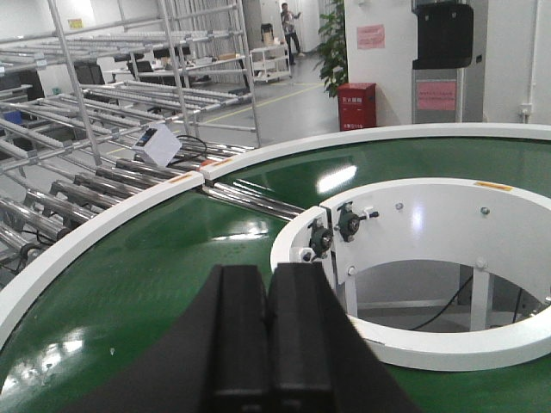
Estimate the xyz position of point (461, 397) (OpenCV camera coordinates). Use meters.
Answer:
(0.250, 0.264, 0.544)

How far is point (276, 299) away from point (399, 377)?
1.859 ft

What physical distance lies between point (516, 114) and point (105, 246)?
317.0 centimetres

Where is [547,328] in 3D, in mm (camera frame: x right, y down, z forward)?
(388, 188, 583)

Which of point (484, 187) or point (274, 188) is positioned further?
point (274, 188)

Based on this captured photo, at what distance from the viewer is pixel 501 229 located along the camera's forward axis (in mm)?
999

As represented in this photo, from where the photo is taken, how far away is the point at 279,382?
8.0 cm

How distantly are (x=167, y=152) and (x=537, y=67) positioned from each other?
2.698m

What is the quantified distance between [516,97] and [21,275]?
3354 millimetres

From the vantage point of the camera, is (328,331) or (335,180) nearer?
(328,331)

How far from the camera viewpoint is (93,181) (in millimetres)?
1716

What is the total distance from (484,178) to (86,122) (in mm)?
1603

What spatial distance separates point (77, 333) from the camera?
777 mm

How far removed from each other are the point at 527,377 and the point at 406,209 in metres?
0.585

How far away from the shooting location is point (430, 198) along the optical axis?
108.6 centimetres

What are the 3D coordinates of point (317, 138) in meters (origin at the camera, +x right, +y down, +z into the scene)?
(0.196, -0.198, 1.600)

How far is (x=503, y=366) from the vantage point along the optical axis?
57.4 centimetres

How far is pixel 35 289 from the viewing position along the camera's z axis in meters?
0.892

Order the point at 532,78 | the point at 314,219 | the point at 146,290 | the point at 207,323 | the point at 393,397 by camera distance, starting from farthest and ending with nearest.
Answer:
the point at 532,78, the point at 314,219, the point at 146,290, the point at 207,323, the point at 393,397

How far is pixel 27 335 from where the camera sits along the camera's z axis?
2.595ft

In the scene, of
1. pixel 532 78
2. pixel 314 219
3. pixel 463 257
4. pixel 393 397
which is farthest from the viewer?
pixel 532 78

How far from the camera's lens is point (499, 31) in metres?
3.042

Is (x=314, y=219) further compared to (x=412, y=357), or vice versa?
(x=314, y=219)
